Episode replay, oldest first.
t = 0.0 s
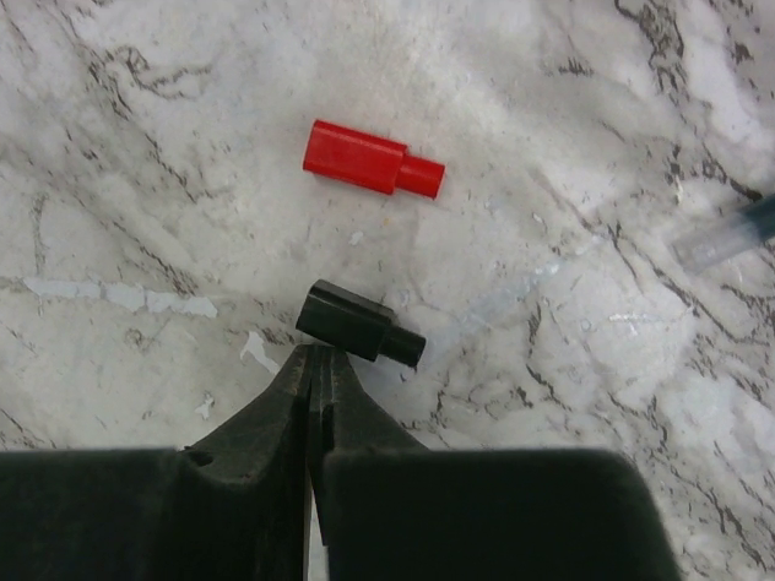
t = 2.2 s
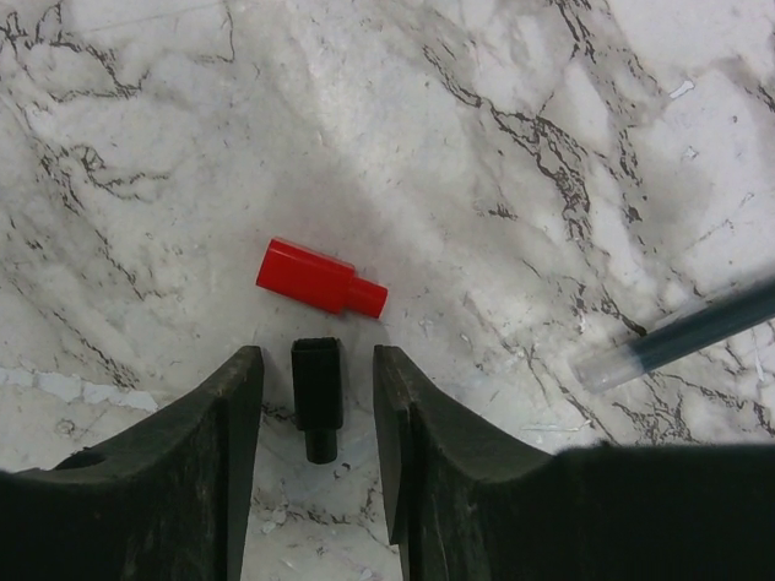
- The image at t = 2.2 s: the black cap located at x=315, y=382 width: 0.013 m
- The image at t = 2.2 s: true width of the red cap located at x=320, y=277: 0.014 m
